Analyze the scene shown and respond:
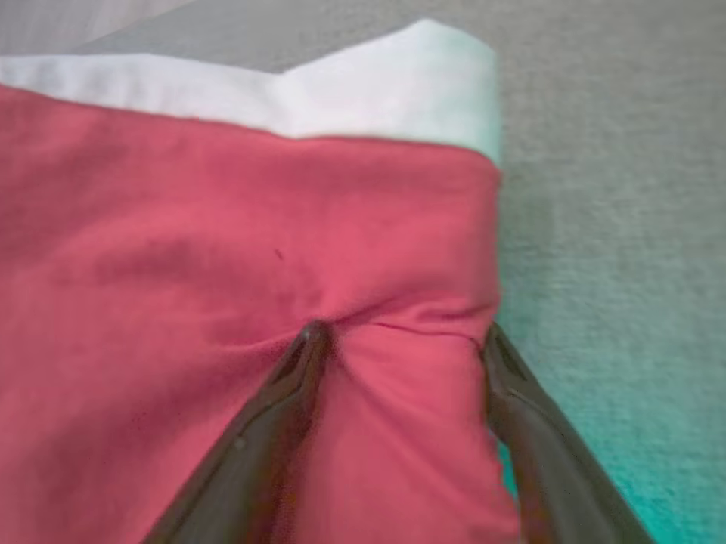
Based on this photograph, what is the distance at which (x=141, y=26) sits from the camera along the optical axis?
0.214 meters

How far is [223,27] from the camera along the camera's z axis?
0.593 ft

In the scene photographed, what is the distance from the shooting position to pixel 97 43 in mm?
226

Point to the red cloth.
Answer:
[173, 227]
